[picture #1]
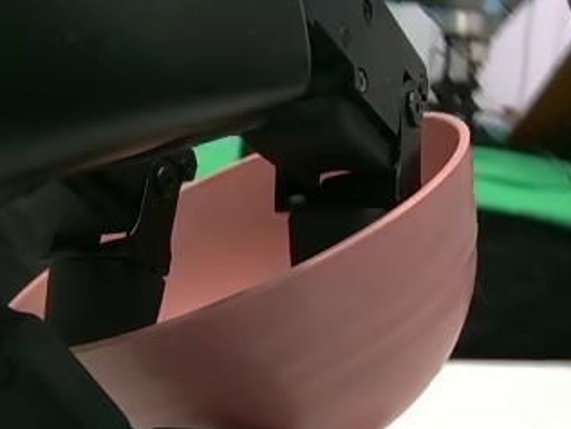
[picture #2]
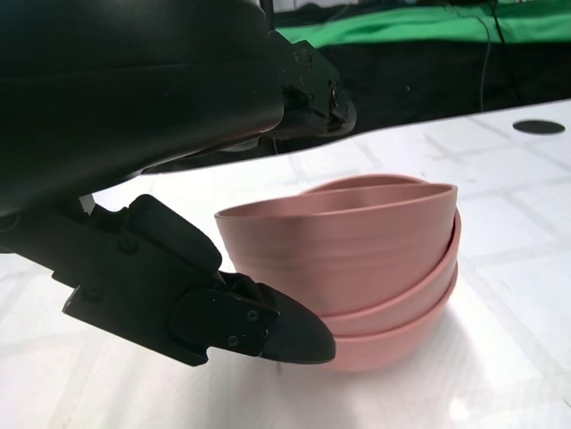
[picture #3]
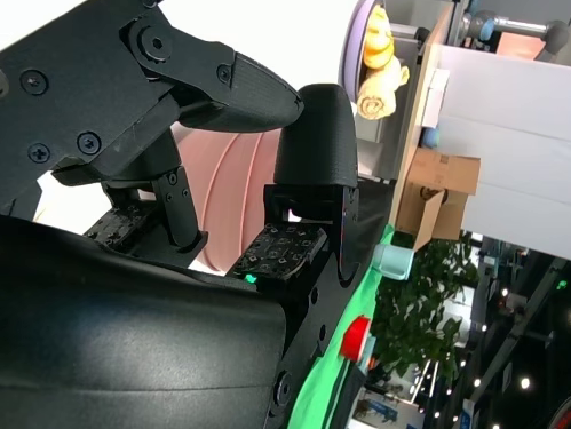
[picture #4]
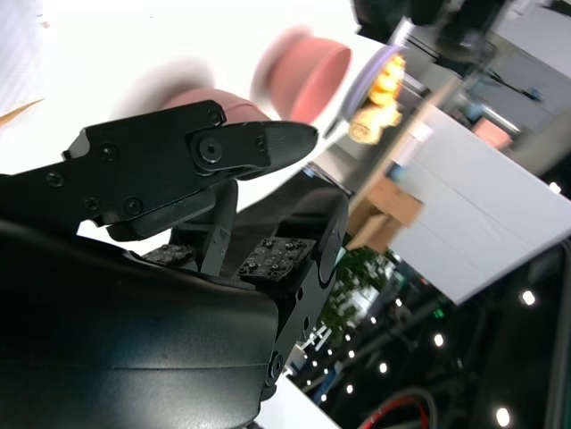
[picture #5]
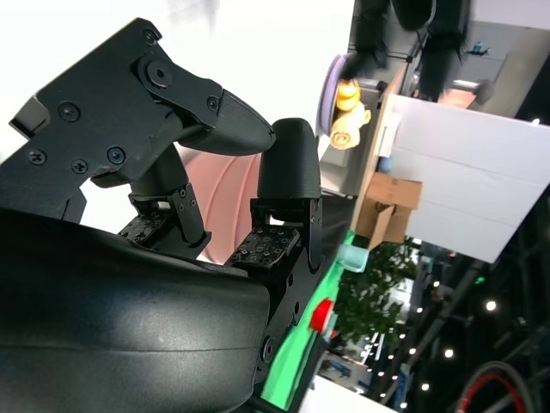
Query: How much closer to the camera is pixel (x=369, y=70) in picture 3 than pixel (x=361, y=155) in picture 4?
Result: 34.7 in
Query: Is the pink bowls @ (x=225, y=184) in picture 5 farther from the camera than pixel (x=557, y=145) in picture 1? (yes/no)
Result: no
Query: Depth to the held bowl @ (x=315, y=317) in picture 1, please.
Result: approx. 4.6 in
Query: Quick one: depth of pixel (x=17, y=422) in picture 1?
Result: approx. 3.4 in
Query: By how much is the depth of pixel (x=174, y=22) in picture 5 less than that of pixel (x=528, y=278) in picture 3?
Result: 150.0 in
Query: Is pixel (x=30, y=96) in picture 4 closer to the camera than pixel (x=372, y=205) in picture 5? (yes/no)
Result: yes
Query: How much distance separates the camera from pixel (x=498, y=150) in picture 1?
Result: approx. 45.0 in
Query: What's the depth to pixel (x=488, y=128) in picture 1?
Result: approx. 54.2 in
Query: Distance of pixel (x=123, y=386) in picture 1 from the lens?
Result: approx. 4.8 in
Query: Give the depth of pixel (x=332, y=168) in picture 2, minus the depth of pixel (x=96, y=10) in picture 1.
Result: 14.9 in
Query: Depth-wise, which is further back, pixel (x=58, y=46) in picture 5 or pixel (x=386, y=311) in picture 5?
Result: pixel (x=386, y=311) in picture 5
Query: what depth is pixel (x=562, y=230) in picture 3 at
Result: approx. 68.1 in
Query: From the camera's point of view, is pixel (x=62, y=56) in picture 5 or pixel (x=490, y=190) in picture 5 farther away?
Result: pixel (x=490, y=190) in picture 5
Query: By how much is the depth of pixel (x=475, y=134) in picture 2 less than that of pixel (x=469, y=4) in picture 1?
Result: 30.2 in
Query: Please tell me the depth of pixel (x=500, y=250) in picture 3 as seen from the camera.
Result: approx. 160.9 in
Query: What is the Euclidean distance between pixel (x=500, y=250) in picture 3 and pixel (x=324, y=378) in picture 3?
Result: approx. 145.4 in
